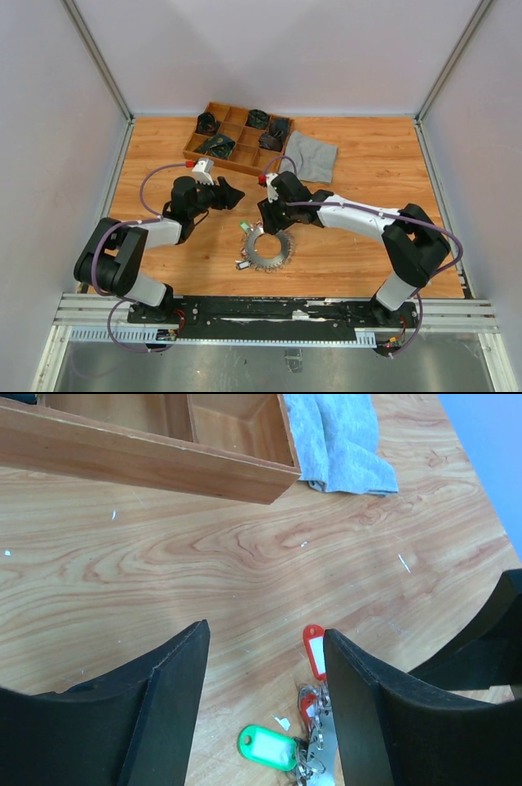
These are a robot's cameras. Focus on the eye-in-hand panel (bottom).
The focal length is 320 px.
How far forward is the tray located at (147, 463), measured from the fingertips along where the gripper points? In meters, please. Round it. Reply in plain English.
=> Around 0.12 m to go.
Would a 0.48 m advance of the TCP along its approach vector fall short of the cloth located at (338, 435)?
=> no
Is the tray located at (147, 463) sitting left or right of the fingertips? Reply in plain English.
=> Left.
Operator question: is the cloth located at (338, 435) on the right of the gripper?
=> yes
